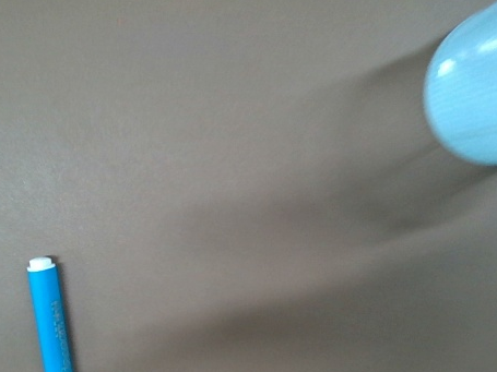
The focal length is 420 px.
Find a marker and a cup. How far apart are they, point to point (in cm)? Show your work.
Marker: at (58, 367), depth ≈ 24.6 cm
Cup: at (495, 88), depth ≈ 17.2 cm
Difference across the image ≈ 24.6 cm
Depth difference = 24.6 - 17.2 = 7.4 cm
Total distance = √(difference across the image² + depth difference²) = √(24.6² + 7.4²) = 25.7 cm
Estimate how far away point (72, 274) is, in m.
0.247
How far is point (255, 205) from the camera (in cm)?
23.9
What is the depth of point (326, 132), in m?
0.232
